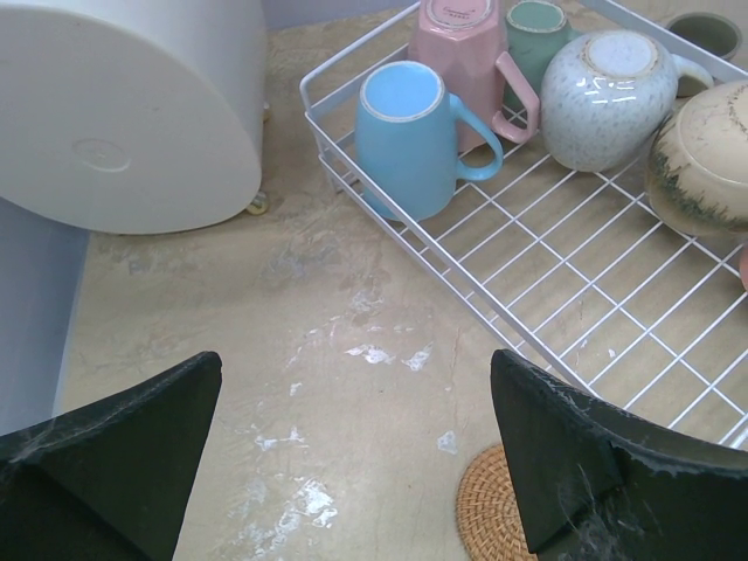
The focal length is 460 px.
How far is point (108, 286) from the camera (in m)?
0.450
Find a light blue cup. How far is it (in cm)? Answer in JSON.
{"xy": [409, 113], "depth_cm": 30.0}
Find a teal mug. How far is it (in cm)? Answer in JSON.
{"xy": [539, 28], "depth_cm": 37.9}
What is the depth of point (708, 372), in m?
0.353
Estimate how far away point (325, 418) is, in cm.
37.2
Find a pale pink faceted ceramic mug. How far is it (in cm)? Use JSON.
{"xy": [458, 40], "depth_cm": 31.8}
